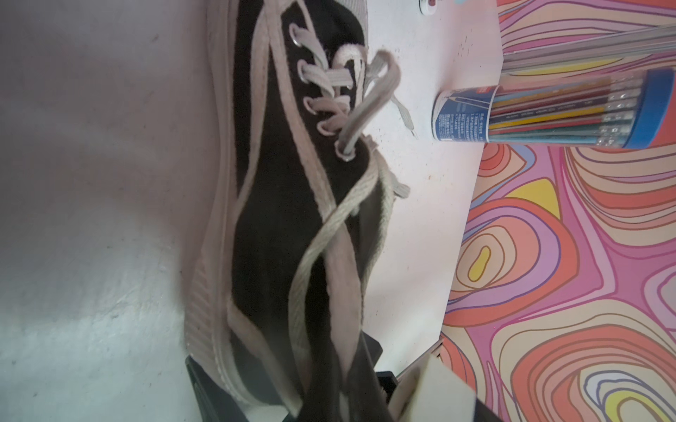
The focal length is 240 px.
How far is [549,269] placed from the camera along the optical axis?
52.5 centimetres

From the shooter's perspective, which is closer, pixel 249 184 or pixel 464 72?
pixel 249 184

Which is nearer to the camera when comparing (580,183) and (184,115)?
(184,115)

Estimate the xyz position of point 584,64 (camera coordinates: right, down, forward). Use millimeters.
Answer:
(580, -316, 554)

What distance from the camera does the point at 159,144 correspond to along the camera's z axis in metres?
0.106

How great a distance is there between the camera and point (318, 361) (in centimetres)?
7.8

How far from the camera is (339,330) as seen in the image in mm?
78

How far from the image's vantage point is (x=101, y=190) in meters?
0.095

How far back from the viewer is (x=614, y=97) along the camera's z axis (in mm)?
216

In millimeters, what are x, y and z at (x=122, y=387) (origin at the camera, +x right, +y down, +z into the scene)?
(-104, 81, 114)

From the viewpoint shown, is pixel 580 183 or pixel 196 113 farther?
pixel 580 183

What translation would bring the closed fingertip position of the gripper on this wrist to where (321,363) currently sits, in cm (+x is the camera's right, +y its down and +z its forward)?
(-0.6, -0.4, -2.1)

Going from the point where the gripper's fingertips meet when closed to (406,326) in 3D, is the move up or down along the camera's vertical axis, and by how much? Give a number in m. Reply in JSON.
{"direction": "down", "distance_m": 0.140}

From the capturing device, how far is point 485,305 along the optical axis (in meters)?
0.593

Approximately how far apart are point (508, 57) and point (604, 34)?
6.76 inches

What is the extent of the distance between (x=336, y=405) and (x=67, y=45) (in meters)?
0.139

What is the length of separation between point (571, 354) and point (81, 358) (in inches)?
29.12

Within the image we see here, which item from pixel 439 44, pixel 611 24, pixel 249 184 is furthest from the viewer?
pixel 611 24

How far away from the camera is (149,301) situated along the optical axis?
116mm

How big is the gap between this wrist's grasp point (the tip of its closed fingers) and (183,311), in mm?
91

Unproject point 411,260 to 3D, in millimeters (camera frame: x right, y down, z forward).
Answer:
(115, 77, 370)

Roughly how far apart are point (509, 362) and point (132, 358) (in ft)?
2.331

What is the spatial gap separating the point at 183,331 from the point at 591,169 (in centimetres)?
74.9

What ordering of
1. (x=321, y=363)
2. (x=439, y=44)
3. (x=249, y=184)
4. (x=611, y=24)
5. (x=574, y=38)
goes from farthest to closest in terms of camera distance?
(x=574, y=38) > (x=611, y=24) > (x=439, y=44) > (x=249, y=184) > (x=321, y=363)

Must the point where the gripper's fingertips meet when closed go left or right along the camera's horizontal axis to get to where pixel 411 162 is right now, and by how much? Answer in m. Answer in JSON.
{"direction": "right", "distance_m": 0.094}

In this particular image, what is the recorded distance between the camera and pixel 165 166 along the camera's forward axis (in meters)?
0.109

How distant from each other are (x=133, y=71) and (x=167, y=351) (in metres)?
0.128
